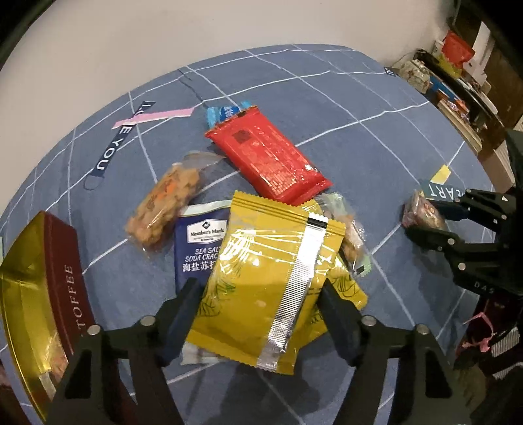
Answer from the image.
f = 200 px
Query: How far away does the blue cracker packet at (x=196, y=248) sit from the point where this was shot? Answer in inches.
Result: 5.2 in
Query: How wide is the yellow packet at (x=261, y=278), for grasping purposes? Answer in inches.
Result: 2.3 in
Query: I'm trying to figure out if the yellow packet at (x=261, y=278) or the red packet at (x=271, y=160) is closer to the camera. Which?
Result: the yellow packet
